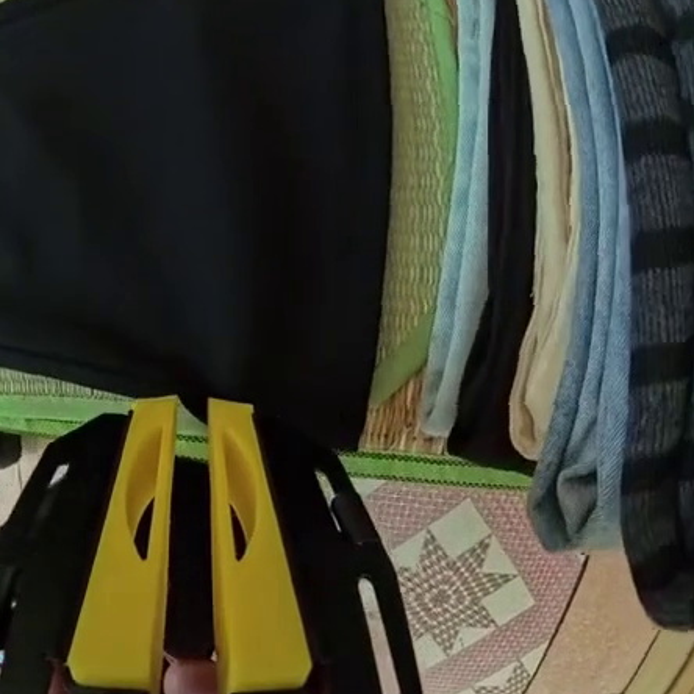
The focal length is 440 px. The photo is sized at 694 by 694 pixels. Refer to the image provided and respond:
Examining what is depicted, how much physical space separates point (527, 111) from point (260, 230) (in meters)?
0.12

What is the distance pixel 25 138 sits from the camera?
0.17m

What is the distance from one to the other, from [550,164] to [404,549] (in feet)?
2.72

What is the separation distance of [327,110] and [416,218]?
5.9cm

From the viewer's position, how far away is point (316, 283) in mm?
183

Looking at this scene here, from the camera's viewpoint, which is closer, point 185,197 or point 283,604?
point 283,604

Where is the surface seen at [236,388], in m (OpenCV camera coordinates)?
(-0.045, 0.017, 0.176)

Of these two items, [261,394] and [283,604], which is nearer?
[283,604]

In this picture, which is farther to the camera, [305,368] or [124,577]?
[305,368]

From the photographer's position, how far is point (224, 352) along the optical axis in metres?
0.18

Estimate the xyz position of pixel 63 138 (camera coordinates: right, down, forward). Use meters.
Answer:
(-0.126, -0.108, 0.169)

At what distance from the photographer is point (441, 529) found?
0.83 metres

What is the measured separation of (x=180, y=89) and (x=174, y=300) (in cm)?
9.9

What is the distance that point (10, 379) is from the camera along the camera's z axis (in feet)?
0.58

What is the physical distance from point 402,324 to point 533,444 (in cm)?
7.3

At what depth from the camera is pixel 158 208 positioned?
0.17 meters

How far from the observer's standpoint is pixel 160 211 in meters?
0.17

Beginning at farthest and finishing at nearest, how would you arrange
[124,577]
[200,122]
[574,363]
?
[200,122]
[574,363]
[124,577]

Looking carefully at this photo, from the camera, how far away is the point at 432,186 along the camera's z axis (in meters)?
0.19

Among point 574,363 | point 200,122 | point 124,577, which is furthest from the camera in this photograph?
point 200,122

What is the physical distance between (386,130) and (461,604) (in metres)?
0.95

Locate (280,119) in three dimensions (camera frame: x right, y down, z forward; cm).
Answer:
(-2.3, -9.9, 17.8)

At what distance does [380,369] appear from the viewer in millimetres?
191
